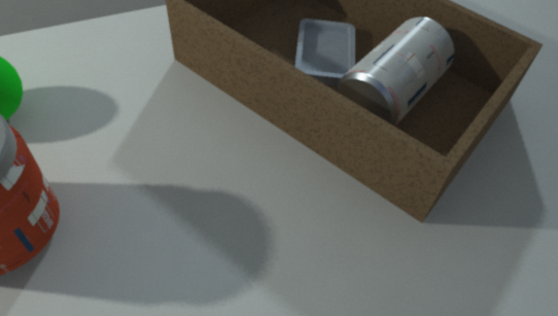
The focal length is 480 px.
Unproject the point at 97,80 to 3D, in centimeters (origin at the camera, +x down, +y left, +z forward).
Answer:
(-7.6, 17.8, 47.9)

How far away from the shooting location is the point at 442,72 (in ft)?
1.510

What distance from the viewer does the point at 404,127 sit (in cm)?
45.8

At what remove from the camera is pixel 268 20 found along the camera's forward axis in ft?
1.806

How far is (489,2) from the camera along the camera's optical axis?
607mm

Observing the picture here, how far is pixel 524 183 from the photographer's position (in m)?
0.426

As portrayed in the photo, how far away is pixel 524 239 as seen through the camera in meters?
0.391

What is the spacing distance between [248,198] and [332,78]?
0.160m

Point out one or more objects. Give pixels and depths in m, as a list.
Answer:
- tray (325, 49): 0.519 m

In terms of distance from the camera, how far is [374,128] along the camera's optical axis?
0.363 meters

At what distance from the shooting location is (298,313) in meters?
0.346

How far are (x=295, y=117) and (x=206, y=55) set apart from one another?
111mm

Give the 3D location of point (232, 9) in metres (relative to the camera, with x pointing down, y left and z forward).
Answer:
(-0.162, 0.050, 0.519)
